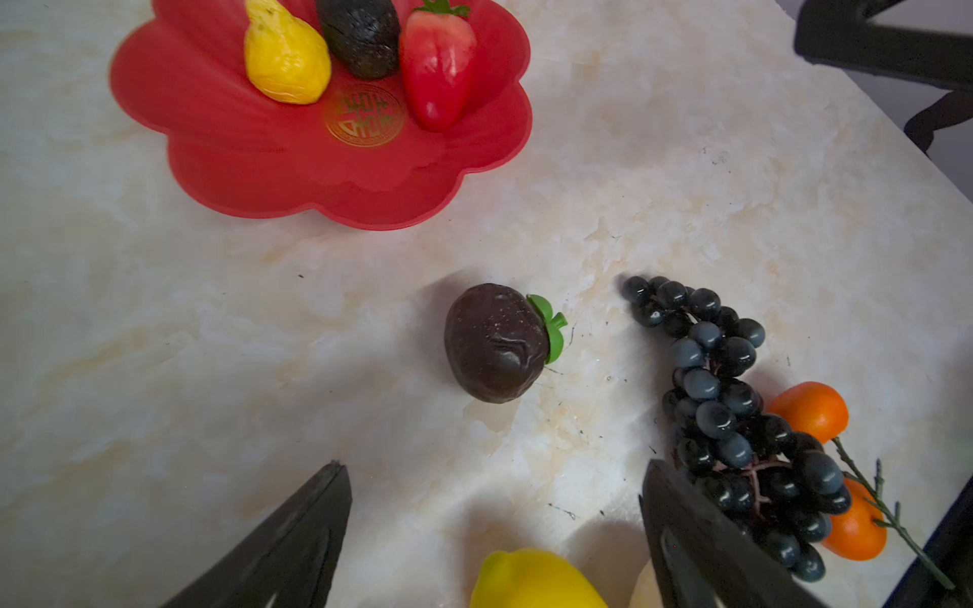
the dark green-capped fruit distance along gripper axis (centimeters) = 7.8
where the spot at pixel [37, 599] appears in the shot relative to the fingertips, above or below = below
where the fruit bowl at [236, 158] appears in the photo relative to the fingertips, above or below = above
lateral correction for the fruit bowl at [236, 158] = left
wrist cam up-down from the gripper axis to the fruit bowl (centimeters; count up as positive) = 6.2
